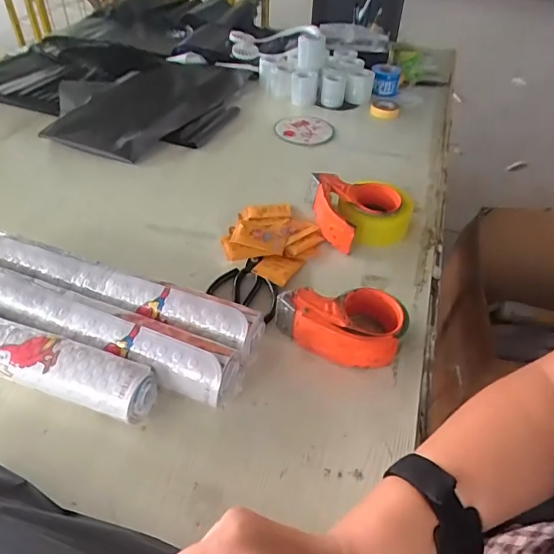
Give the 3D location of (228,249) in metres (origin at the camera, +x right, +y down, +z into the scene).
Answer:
(-0.076, -0.042, 0.725)

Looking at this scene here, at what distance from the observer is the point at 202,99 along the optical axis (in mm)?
1195

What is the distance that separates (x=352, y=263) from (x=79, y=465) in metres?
0.473

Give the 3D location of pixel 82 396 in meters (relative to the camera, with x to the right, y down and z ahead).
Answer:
(-0.207, 0.127, 0.497)

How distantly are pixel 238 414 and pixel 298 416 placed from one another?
68mm

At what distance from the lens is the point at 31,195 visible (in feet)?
3.142

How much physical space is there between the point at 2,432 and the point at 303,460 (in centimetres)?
33.2

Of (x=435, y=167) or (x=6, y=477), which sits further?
(x=435, y=167)

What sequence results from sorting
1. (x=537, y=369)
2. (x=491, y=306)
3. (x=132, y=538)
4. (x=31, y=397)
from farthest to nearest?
(x=491, y=306)
(x=31, y=397)
(x=132, y=538)
(x=537, y=369)

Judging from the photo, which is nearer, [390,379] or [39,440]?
[39,440]

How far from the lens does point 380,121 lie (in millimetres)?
1172

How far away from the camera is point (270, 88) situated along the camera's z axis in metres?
1.287

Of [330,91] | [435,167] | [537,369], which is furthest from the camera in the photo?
[330,91]

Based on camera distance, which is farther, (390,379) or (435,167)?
(435,167)

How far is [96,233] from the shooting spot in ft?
2.559

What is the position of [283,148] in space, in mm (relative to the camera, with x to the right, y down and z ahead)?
(14, -280, 1014)

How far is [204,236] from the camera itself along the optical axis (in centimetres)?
75.8

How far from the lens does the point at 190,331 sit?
556 mm

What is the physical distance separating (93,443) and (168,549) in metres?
0.161

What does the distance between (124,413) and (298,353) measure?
227 millimetres

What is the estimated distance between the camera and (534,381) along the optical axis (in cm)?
35.4

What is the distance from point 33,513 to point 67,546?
0.047 meters

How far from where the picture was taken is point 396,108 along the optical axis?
121.1cm
